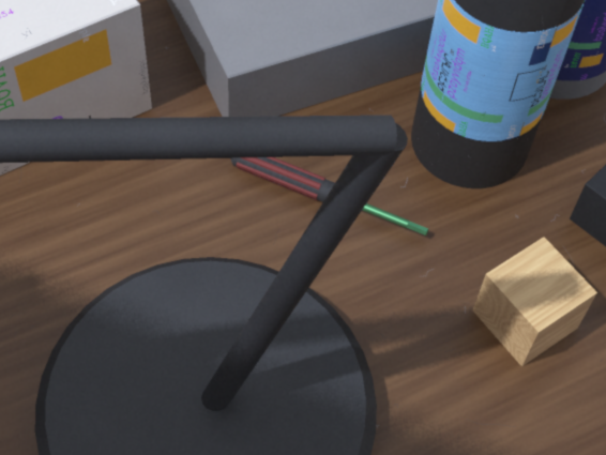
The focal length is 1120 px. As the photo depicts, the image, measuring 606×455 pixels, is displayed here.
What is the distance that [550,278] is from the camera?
0.490 meters

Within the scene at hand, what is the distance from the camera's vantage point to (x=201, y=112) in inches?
22.55

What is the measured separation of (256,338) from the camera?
0.420 metres

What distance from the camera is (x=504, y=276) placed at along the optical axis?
0.490m

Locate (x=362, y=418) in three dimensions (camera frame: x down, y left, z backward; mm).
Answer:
(80, -25, -469)

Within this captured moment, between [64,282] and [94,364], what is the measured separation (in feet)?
0.187

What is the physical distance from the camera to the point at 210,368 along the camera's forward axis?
478 millimetres

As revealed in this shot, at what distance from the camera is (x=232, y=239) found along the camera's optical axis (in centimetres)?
53.4

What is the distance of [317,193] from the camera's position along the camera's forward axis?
0.539m

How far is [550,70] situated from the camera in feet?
1.603

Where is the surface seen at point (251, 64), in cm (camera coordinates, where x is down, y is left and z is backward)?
(-7.8, 2.5, -53.5)

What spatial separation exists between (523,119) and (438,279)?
3.31 inches

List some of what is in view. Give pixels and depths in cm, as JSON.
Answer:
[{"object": "cube", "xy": [533, 301], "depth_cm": 48.4}, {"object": "screwdriver", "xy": [308, 184], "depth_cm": 53.9}]
